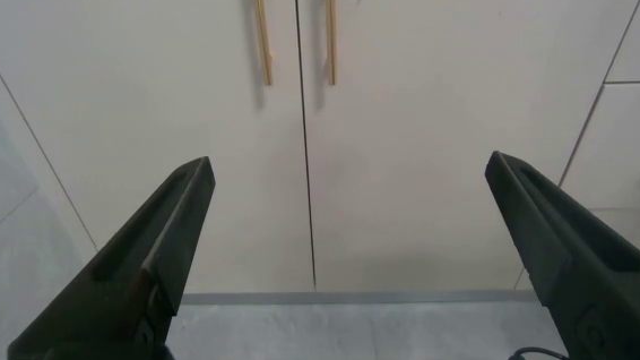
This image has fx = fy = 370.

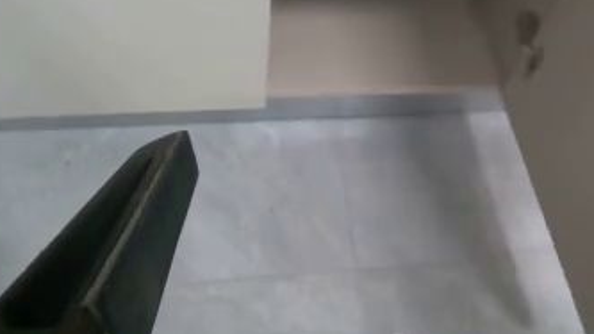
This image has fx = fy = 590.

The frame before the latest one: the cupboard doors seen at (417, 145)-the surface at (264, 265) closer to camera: The cupboard doors seen at (417, 145)
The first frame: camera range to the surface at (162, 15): 0.424 meters
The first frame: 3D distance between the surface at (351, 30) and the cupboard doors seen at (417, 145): 0.192 meters
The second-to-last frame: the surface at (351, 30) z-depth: 0.439 meters
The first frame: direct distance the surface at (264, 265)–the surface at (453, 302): 0.431 meters
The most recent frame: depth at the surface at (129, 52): 0.719 meters
